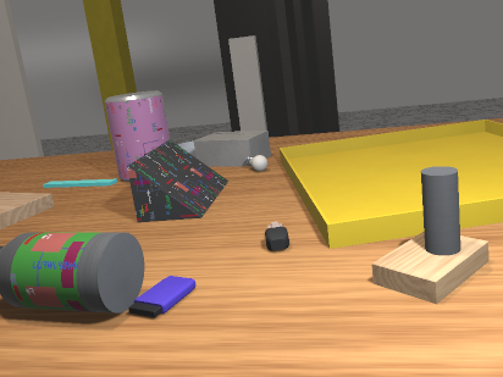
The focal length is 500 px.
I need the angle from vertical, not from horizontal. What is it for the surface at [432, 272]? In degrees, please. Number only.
90

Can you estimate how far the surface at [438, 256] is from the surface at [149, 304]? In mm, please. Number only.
180

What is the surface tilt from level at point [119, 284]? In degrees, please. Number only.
90

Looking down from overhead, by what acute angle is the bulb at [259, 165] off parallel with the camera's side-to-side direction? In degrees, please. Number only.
55

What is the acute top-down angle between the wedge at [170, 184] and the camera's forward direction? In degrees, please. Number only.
11

